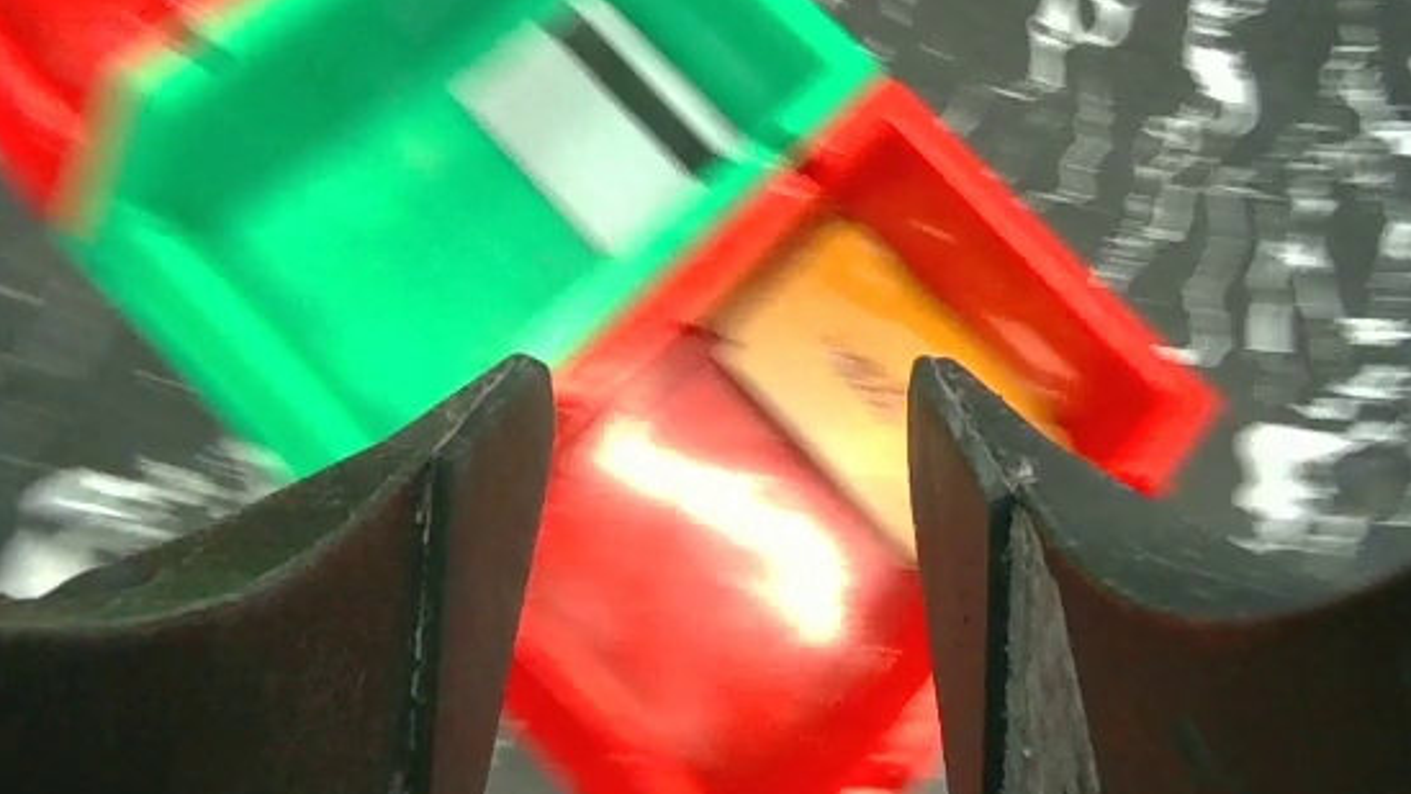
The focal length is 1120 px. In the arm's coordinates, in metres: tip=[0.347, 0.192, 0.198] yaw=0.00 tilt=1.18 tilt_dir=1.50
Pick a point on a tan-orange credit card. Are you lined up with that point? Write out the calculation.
Tan-orange credit card: at (836, 319)
Spot straight below the gripper: (640, 498)
Error right in the picture ≈ 0.056 m
Error up in the picture ≈ 0.051 m
Picture right, in the arm's axes = (cos(yaw), sin(yaw)) = (cos(0.00), sin(0.00)) = (1.000, 0.000)
Picture up, in the arm's axes = (-sin(yaw), cos(yaw)) = (0.000, 1.000)
Move = error right × picture right + error up × picture up = 0.056 × (1.000, 0.000) + 0.051 × (0.000, 1.000) = (0.056, 0.051) m
Goal = tip + move = (0.347, 0.192) + (0.056, 0.051) = (0.403, 0.243) m
Length of the move = √(0.056² + 0.051²) = 0.076 m
Lined up (within 0.02 m)? 0.076 ≥ 0.02, so no
